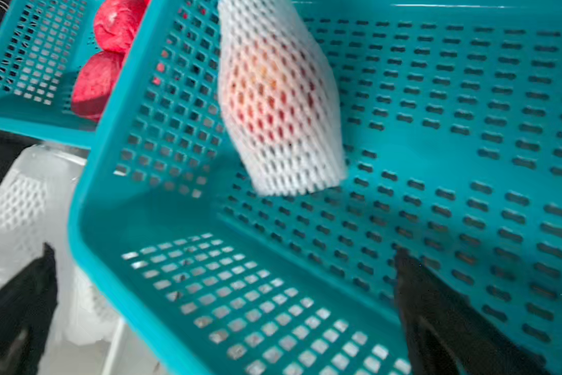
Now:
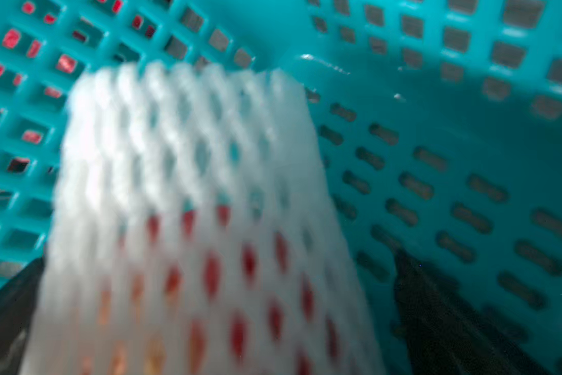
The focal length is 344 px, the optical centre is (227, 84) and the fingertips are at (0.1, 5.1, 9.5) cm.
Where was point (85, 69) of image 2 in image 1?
[207, 10]
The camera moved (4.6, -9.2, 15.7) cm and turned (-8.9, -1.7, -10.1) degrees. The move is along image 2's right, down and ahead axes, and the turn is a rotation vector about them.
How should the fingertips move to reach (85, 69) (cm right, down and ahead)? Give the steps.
In image 1: (207, 10)
Lens distortion: small
Corrected for the turn = (207, 10) rotated by (8.9, 1.7, 10.1) degrees = (235, -50)
Disparity in x = 235 - 85 = 150 px
Pixels from centre = 235 - 227 = 8 px
Depth = (focal length * move right - pixels from centre * move ahead) / disparity = (344 * 4.6 - 8 * 15.7) / 150 = (1582.4 - 125.6) / 150 = 1456.8 / 150 = 9.7 cm
Right of the camera = (x - centre x) * depth / focal length = (85 - 227) * 9.7 / 344 = -4.0 cm
Down from the camera = (y - centre y) * depth / focal length = (69 - 84) * 9.7 / 344 = -0.4 cm
From the fingertips = (right, down, depth) - fingertips = (-4.0, -0.4, 9.7) - (0.1, 5.1, 9.5) = (-4.1, -5.5, 0.2) cm
If I closed now, would that point be between the fingertips? no
